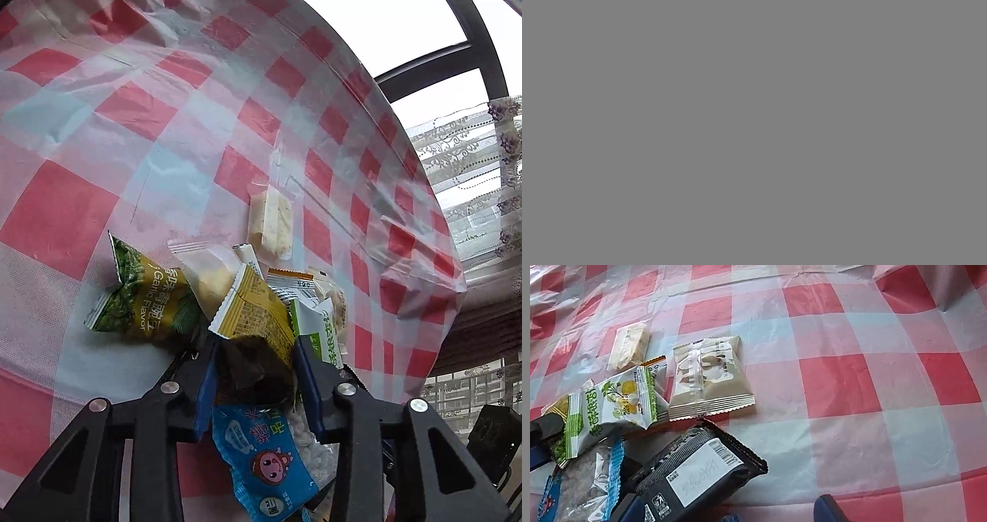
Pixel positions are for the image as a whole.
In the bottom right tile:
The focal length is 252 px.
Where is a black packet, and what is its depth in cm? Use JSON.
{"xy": [693, 477], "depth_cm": 13.2}
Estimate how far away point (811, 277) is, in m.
0.24
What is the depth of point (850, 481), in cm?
14.3
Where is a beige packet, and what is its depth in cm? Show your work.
Position in the image: (709, 379)
Opposite edges: (674, 383), (742, 370)
Apparent span = √((742 - 674)² + (383 - 370)²) = 69 px
Real span ≈ 5.5 cm
Depth = focal length × real span / apparent span = 252 × 5.5 / 69 = 20.1 cm
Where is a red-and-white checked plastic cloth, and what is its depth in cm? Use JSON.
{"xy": [849, 359], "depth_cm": 18.3}
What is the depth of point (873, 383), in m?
0.17
